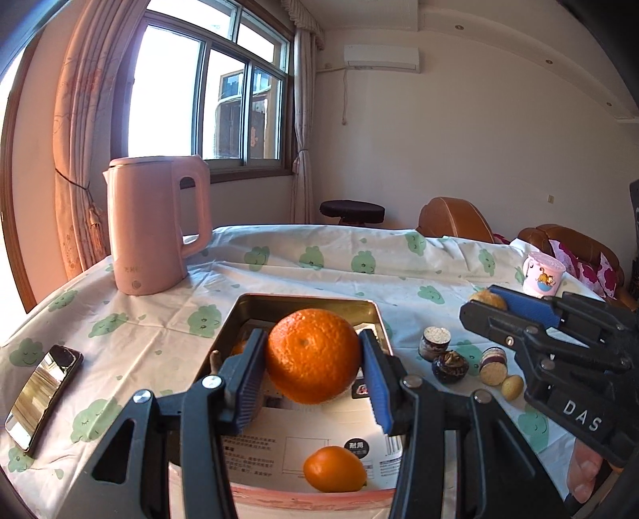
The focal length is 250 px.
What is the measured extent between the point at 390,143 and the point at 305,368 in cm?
257.4

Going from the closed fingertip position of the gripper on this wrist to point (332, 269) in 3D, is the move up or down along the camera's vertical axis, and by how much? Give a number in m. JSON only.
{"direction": "up", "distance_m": 0.041}

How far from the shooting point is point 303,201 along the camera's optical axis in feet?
7.606

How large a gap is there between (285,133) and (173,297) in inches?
87.47

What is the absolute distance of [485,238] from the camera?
3.654 ft

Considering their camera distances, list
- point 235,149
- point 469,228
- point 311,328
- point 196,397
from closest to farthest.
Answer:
point 196,397 < point 311,328 < point 469,228 < point 235,149

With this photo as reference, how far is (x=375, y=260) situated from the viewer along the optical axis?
42.6 cm

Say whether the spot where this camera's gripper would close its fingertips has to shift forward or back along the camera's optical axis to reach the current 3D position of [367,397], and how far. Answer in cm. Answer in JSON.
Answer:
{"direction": "forward", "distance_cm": 5.9}

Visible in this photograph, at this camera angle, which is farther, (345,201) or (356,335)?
(345,201)

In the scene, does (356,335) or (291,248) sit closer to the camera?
(356,335)

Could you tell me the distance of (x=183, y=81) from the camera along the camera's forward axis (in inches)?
37.03

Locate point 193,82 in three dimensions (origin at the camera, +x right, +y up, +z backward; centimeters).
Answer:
(-72.2, 115.2, -100.6)

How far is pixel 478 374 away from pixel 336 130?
102.72 inches

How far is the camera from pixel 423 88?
1762 mm

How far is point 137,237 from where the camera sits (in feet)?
0.971

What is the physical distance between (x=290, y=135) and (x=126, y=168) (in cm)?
220.0

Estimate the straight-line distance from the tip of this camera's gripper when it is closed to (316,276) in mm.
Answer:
267

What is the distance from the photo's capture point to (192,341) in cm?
24.3

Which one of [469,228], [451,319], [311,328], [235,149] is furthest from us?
[235,149]

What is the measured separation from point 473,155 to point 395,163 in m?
0.867

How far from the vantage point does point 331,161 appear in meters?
2.399

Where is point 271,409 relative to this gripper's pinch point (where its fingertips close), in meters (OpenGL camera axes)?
(-0.034, -0.077, -0.047)

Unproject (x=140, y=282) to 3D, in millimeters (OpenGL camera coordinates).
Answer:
(-267, -14, -312)

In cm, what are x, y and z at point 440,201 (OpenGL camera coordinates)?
(86.9, 48.8, -144.6)

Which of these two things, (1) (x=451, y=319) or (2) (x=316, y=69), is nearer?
(1) (x=451, y=319)

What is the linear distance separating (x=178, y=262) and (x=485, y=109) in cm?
287.7

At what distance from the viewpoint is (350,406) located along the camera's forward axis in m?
0.182
